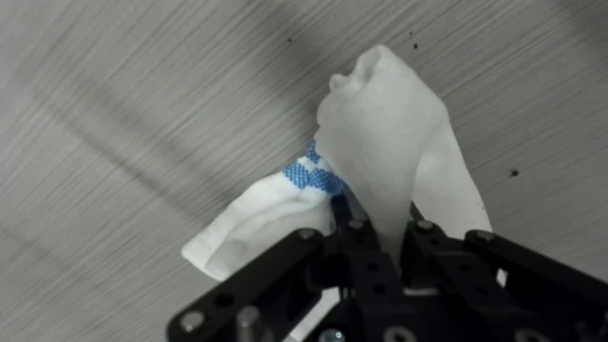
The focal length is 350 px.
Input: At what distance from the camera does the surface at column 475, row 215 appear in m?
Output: 0.179
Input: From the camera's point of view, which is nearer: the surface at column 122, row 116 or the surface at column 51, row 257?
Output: surface at column 122, row 116
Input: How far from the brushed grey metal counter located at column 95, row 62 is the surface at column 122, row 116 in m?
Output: 0.025
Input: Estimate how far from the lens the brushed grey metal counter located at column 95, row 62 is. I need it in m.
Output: 0.147
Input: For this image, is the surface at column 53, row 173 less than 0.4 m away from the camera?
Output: yes
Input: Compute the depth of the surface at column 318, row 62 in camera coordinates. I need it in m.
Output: 0.149
